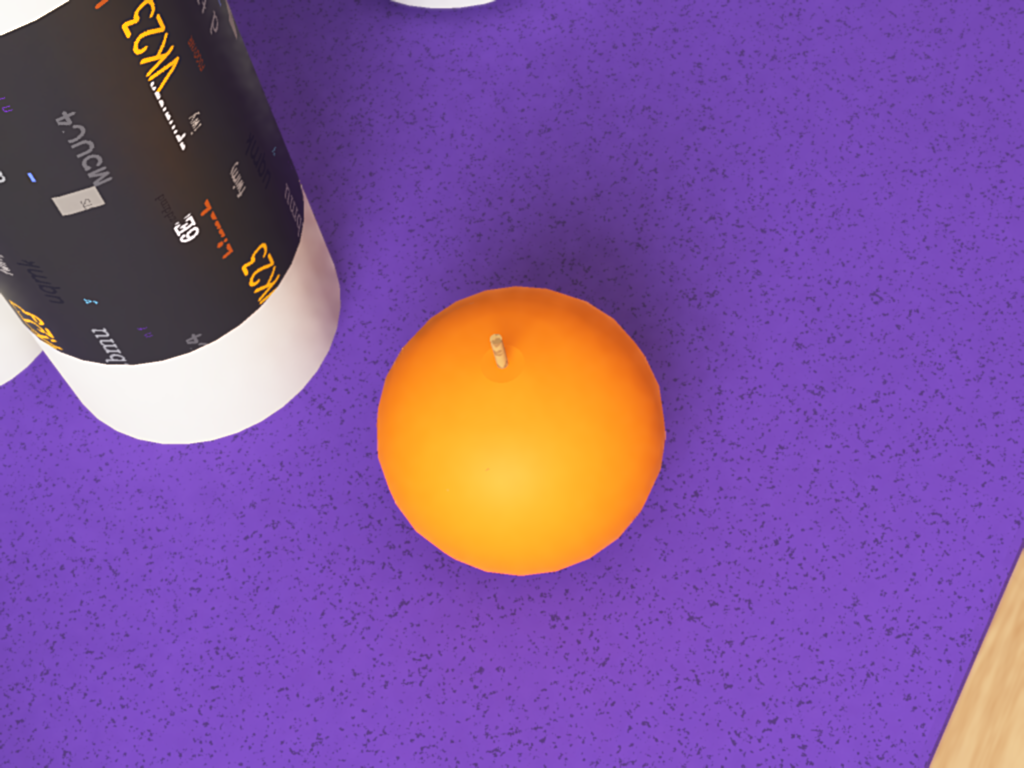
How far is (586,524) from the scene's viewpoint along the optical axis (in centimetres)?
35.1

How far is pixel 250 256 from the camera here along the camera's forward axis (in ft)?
1.226

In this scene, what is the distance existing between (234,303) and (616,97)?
0.442 feet

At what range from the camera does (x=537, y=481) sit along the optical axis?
1.123 feet

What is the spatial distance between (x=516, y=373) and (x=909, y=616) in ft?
0.352

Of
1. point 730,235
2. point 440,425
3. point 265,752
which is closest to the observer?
point 440,425

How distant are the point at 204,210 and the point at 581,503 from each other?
102mm

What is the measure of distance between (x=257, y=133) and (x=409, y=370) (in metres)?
0.062

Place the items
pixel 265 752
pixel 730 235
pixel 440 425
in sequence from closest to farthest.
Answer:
1. pixel 440 425
2. pixel 265 752
3. pixel 730 235

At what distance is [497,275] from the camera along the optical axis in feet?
1.414

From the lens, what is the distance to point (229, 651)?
1.274 ft

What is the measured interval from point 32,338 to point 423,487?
0.456ft

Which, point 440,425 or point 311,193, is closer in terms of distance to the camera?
point 440,425

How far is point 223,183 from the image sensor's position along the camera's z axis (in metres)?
0.352

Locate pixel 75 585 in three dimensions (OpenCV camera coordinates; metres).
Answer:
(-0.107, 0.049, 0.402)

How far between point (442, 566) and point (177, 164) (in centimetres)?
11.7

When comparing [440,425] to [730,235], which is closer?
[440,425]

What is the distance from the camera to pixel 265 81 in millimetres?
475

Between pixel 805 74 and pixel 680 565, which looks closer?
pixel 680 565

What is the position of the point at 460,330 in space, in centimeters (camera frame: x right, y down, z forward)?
(-1.1, -1.2, 35.5)

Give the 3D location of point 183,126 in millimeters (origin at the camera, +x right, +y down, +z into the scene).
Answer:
(-66, -52, 332)

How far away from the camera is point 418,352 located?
1.174ft

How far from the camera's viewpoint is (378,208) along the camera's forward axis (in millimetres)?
447
